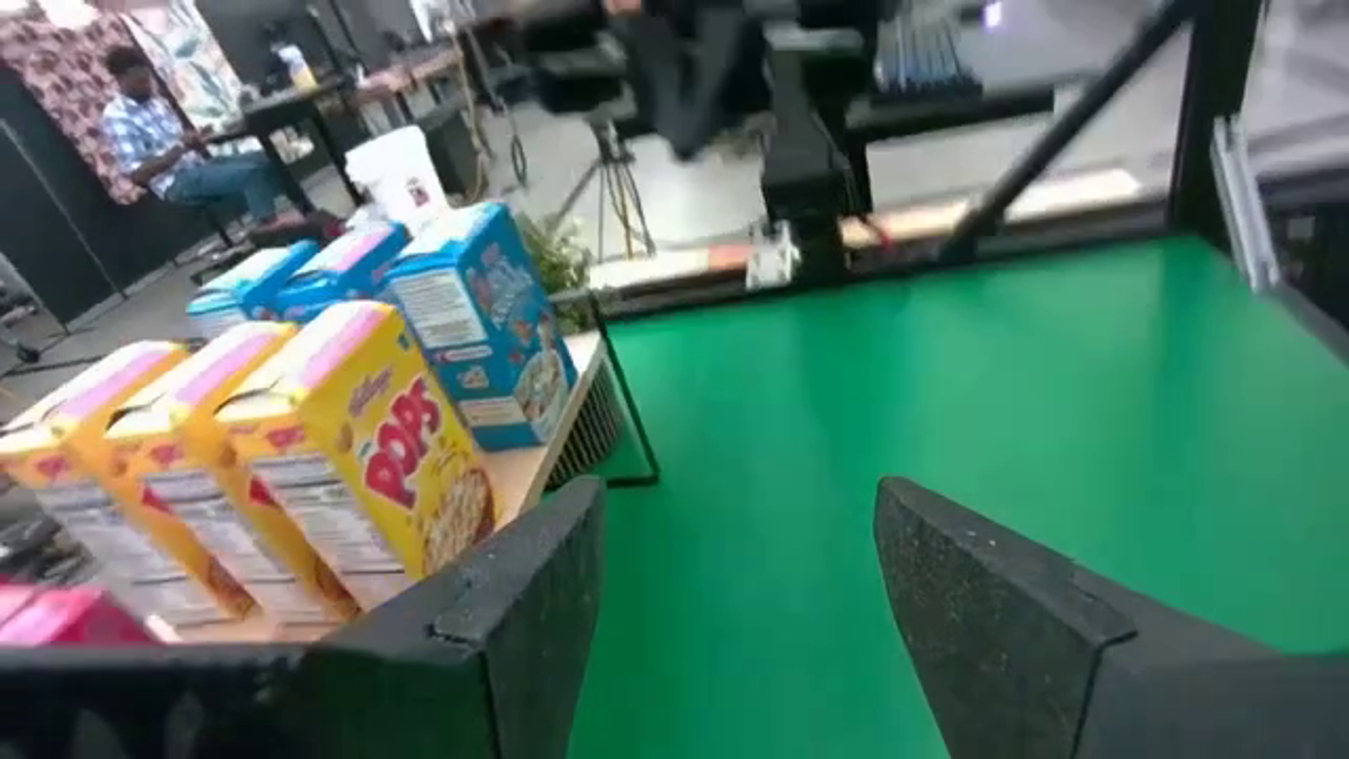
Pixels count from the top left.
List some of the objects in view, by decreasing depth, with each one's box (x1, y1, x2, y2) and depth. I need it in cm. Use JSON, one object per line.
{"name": "black desk", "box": [209, 80, 365, 213], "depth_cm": 382.9}
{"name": "black wire basket", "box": [546, 371, 622, 489], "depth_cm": 59.0}
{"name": "green potted plant", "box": [516, 211, 622, 489], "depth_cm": 53.3}
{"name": "blue cereal box", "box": [188, 240, 320, 339], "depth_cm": 37.0}
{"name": "wooden shelf", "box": [152, 331, 607, 643], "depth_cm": 37.0}
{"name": "blue cereal box", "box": [276, 221, 409, 323], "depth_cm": 35.6}
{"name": "blue cereal box", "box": [388, 202, 575, 451], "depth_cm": 32.9}
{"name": "yellow cereal box", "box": [0, 342, 253, 624], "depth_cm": 27.0}
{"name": "yellow cereal box", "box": [217, 301, 493, 609], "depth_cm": 25.8}
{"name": "yellow cereal box", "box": [107, 323, 358, 622], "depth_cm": 25.2}
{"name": "red box", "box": [0, 588, 160, 645], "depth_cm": 17.1}

